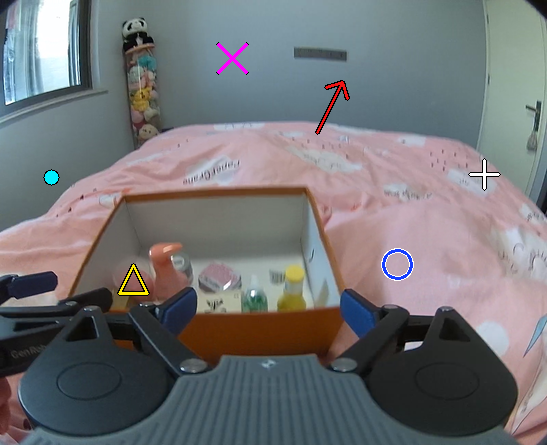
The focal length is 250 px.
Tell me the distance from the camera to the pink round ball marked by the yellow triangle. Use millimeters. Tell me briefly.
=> It's 315 mm away.
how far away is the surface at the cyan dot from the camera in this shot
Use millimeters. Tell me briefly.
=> Around 1113 mm.
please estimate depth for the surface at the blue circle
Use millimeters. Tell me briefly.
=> I'd estimate 273 mm.
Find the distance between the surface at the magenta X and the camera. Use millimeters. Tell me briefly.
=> Close to 1714 mm.
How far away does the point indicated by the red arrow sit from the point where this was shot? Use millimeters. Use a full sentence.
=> The camera is 1760 mm from the point indicated by the red arrow.
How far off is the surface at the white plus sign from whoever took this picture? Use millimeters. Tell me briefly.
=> It's 696 mm away.
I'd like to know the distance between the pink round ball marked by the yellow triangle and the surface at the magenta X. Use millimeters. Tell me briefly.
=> Estimated: 2011 mm.
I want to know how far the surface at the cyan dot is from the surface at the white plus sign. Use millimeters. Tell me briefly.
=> Approximately 2171 mm.
